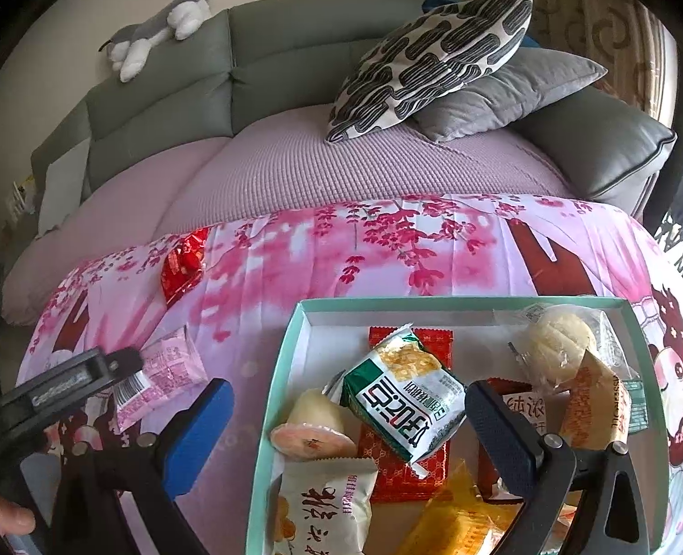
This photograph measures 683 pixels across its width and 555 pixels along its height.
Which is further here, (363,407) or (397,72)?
(397,72)

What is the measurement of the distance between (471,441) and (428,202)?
24.6 centimetres

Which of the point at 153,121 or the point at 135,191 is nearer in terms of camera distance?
the point at 135,191

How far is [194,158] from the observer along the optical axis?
647mm

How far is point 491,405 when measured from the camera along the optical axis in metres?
0.076

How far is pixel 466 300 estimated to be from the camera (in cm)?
17.9

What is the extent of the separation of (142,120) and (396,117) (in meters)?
0.947

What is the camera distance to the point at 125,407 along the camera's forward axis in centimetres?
15.2

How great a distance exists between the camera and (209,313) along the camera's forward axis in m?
0.238

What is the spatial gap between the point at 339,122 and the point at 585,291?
42.4 centimetres

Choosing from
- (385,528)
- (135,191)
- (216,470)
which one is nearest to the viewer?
(385,528)

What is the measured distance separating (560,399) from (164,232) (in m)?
0.535

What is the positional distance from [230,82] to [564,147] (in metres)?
0.939

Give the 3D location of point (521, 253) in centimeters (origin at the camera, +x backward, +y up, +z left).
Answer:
(-23.0, 2.7, -17.4)

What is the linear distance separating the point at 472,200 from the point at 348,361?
0.232 meters

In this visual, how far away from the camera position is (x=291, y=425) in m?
0.128

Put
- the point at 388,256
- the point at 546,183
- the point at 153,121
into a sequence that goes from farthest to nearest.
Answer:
the point at 153,121, the point at 546,183, the point at 388,256

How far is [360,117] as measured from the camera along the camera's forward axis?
393 mm

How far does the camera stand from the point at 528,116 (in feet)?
1.221

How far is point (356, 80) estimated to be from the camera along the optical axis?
1.297 feet

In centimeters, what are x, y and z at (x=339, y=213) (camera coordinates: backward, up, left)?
(-30.2, 7.1, 0.2)

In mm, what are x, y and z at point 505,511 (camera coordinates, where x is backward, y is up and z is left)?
(-85, -119, -85)
